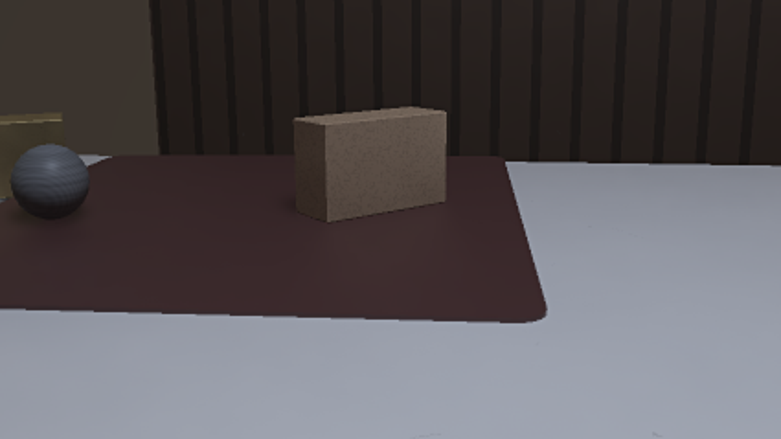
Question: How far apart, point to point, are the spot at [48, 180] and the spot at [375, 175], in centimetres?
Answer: 16.8

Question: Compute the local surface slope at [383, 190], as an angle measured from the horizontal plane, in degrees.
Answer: 90

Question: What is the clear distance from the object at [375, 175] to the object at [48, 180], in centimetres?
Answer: 11.0

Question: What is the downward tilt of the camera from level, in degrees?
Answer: 14

